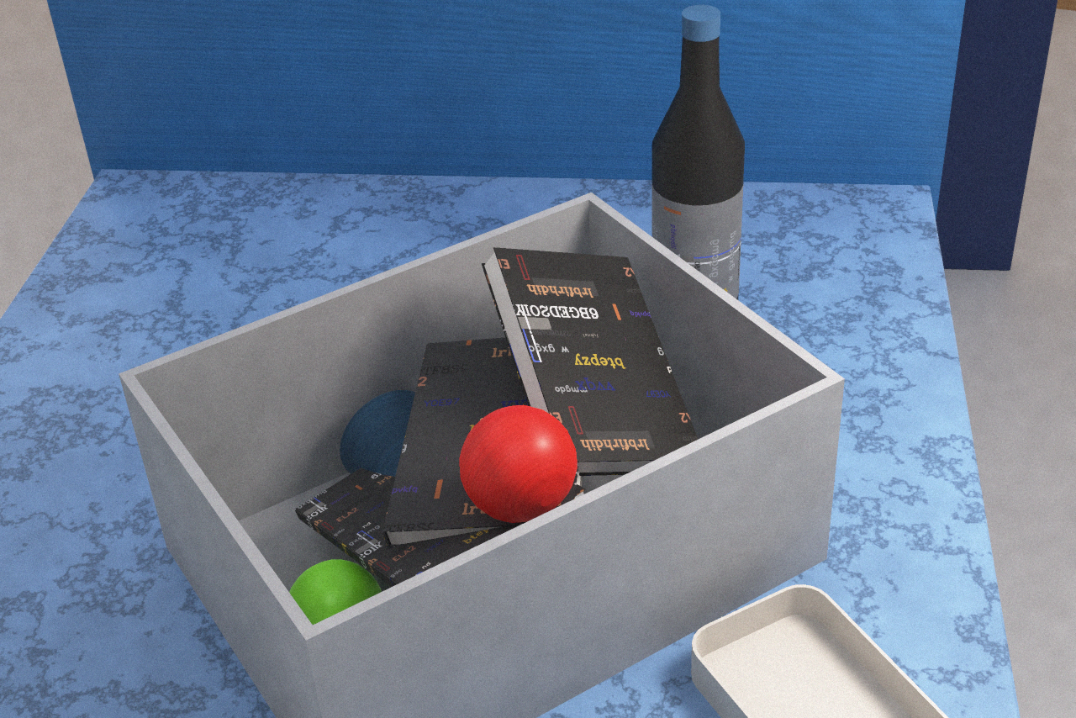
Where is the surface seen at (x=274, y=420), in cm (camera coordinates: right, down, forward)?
(-20.0, 4.7, 113.4)

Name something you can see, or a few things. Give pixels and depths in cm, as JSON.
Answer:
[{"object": "book", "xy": [589, 356], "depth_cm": 106.8}]

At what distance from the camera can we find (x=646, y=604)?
3.307 feet

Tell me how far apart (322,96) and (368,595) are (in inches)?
26.57

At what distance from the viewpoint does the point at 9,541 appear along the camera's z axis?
45.77 inches

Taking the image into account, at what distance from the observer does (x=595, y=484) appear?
1179 mm

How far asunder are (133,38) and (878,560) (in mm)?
911

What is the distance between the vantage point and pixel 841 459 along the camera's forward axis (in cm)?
119.3

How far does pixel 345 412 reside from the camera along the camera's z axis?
1170mm

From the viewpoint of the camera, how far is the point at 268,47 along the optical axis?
1504 mm

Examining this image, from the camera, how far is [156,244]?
1.49 metres

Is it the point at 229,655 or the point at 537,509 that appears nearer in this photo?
the point at 537,509

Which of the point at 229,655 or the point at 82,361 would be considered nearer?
the point at 229,655

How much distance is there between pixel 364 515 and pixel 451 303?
0.20 m

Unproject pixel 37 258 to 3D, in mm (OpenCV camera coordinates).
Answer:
(-1007, -202, 3012)

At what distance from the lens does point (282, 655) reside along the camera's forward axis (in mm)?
916

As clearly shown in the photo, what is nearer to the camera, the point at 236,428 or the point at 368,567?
the point at 368,567

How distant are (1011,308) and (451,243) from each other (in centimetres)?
157.2
